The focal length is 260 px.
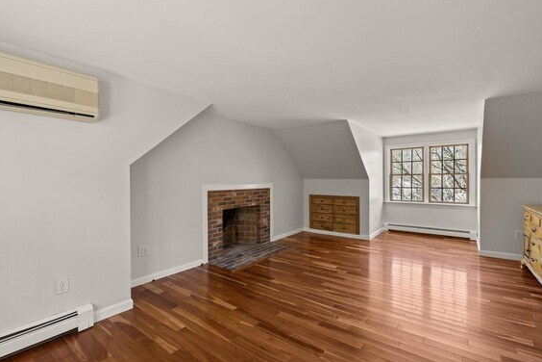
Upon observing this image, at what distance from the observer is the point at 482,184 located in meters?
4.14

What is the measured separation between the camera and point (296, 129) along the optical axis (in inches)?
195

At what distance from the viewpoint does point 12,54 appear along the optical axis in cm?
193

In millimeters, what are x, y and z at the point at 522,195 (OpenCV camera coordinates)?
(3843, 227, 3910)

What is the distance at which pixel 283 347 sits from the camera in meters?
2.03

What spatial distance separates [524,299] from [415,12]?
3.14 m

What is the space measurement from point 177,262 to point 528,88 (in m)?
4.62

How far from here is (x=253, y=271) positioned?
3596 millimetres

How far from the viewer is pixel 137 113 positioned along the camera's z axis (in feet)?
8.62

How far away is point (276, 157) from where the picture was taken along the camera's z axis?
536cm

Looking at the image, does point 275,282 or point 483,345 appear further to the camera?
point 275,282

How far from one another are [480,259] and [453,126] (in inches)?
92.5

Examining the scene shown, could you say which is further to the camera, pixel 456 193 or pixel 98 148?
pixel 456 193

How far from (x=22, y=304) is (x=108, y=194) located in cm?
101

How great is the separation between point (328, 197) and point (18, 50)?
5.23 meters

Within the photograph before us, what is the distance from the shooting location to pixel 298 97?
316 cm

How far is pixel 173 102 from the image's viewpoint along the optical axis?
9.52 feet

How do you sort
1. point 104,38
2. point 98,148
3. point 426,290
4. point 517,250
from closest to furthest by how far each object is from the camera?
point 104,38, point 98,148, point 426,290, point 517,250

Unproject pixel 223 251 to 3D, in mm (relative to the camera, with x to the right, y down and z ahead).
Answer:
(-810, 1210, 4478)

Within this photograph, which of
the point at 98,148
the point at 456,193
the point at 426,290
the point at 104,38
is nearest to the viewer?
the point at 104,38

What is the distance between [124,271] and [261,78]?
7.75 ft

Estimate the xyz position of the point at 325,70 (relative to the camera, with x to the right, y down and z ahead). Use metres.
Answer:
(0.50, -1.01, 2.36)

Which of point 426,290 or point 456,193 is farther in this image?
point 456,193
